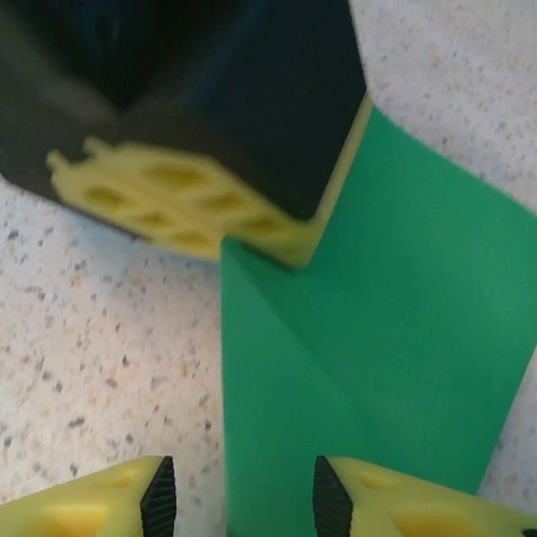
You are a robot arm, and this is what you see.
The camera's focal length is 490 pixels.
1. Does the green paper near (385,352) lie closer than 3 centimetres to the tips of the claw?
No.
